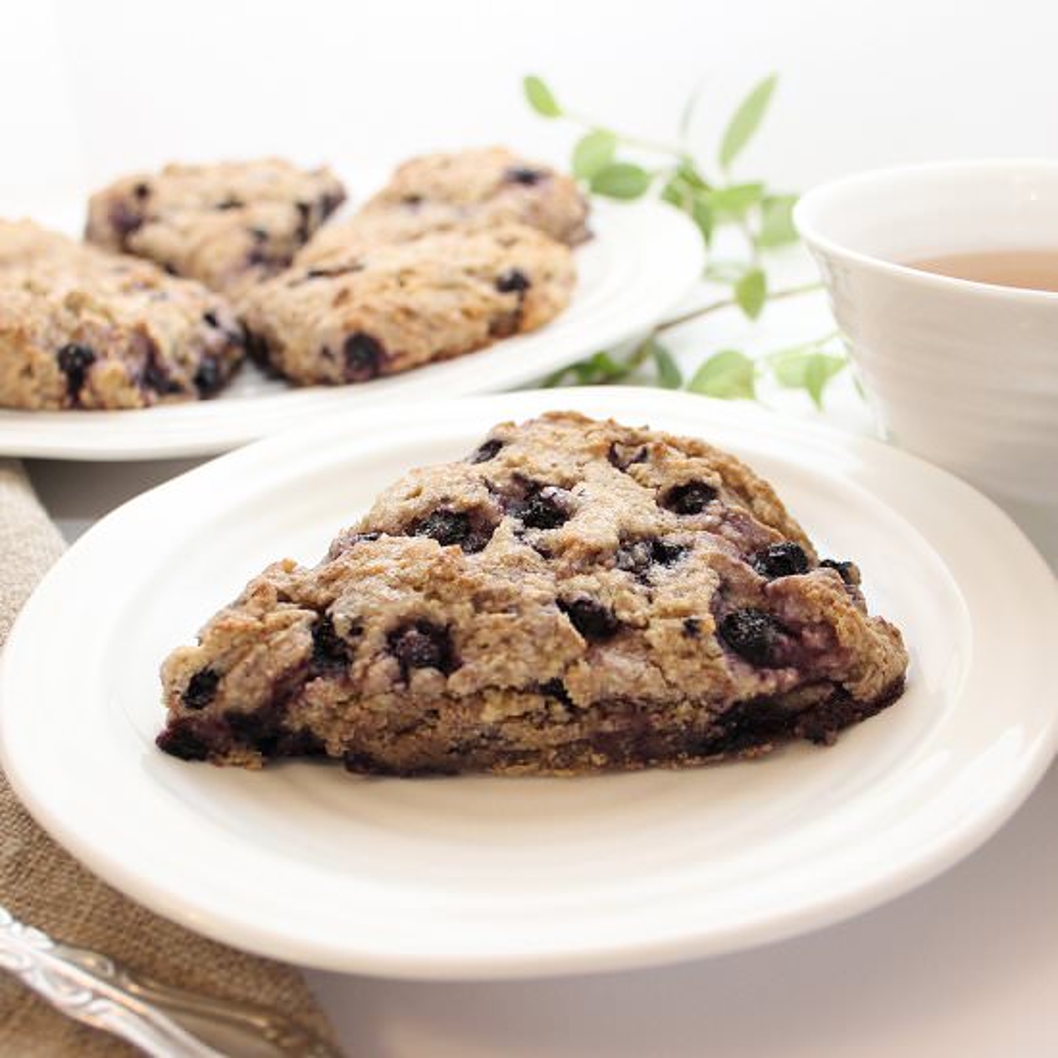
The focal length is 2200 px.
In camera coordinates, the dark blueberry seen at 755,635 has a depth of 35.0 cm.
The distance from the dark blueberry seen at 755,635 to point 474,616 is 4.5 cm.
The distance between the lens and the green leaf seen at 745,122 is 55.0 cm.
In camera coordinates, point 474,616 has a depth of 34.9 cm.
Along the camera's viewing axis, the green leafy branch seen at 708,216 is 54.4 cm out.
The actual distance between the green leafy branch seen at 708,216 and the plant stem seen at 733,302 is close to 3.6 cm.
